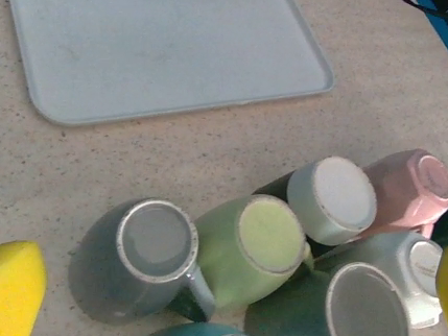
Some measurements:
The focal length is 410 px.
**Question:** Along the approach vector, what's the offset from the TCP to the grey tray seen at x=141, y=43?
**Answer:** 36.6 centimeters

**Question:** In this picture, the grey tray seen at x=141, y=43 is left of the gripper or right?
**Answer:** Left

